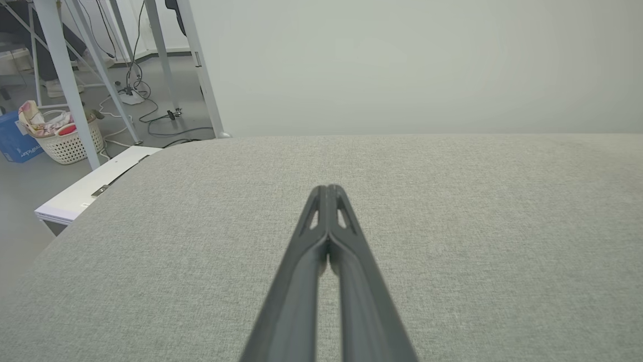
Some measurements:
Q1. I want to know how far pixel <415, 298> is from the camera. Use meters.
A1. 0.222

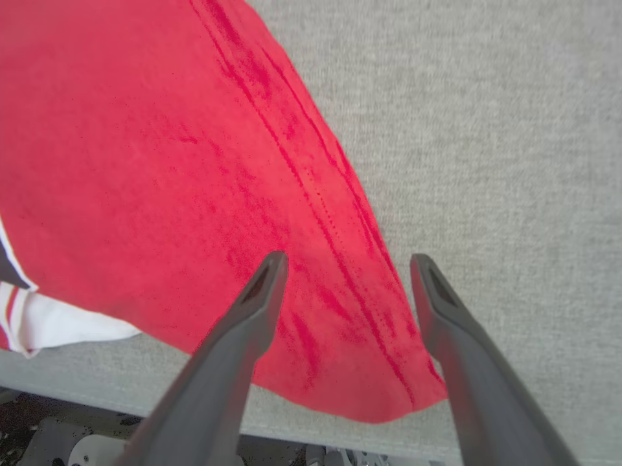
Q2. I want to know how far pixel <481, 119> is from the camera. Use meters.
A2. 0.124

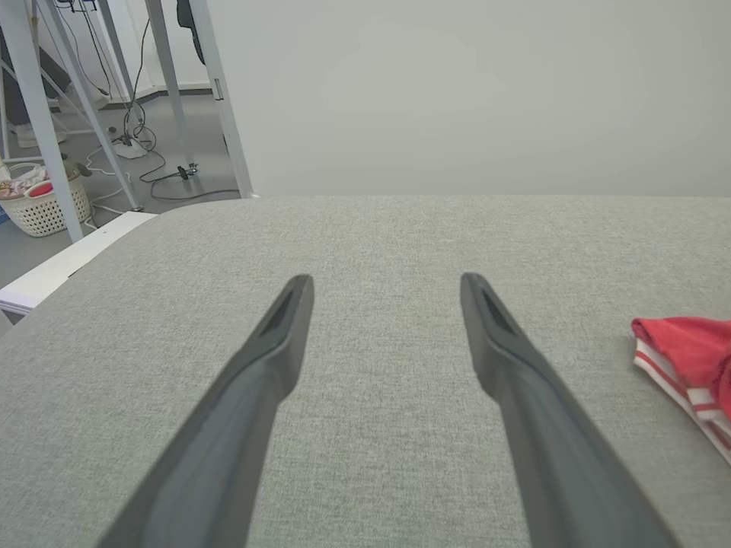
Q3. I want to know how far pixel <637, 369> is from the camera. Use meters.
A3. 0.216

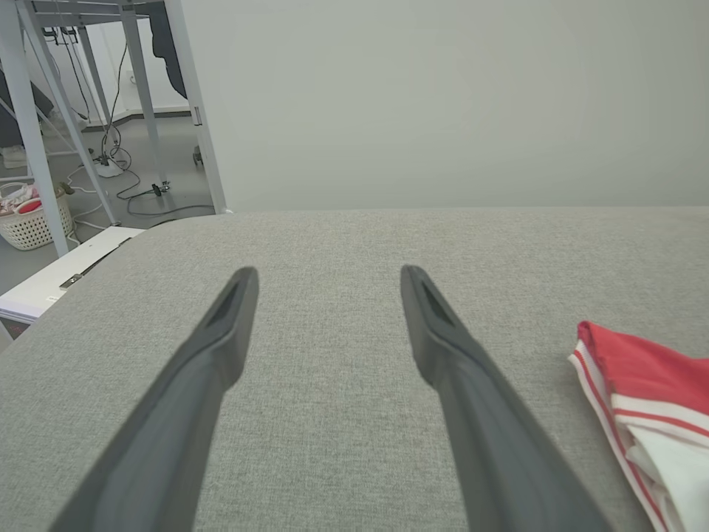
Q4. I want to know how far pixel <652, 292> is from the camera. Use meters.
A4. 0.312

